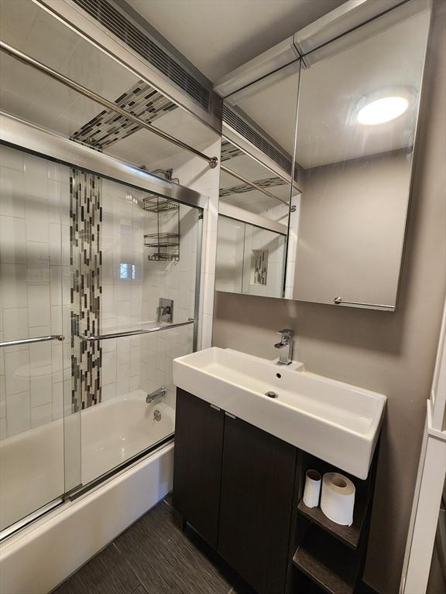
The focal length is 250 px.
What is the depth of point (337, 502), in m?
0.916
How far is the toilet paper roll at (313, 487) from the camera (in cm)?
96.3
